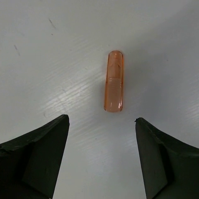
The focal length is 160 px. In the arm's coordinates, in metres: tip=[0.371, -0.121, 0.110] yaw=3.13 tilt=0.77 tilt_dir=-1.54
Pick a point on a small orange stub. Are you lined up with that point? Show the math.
Small orange stub: pixel (114, 81)
Spot straight below the gripper: (106, 105)
Error right in the picture ~ 0.012 m
Error up in the picture ~ 0.035 m
Picture right, in the arm's axes = (cos(yaw), sin(yaw)) = (cos(3.13), sin(3.13)) = (-1.000, 0.012)
Picture up, in the arm's axes = (-sin(yaw), cos(yaw)) = (-0.012, -1.000)
Move = error right * picture right + error up * picture up = 0.012 * (-1.000, 0.012) + 0.035 * (-0.012, -1.000) = (-0.012, -0.035) m
Goal = tip + move = (0.371, -0.121) + (-0.012, -0.035) = (0.359, -0.156) m
Length of the move = sqrt((-0.012)**2 + (-0.035)**2) = 0.037 m
Lined up (within 0.02 m)? 0.037 >= 0.02, so no
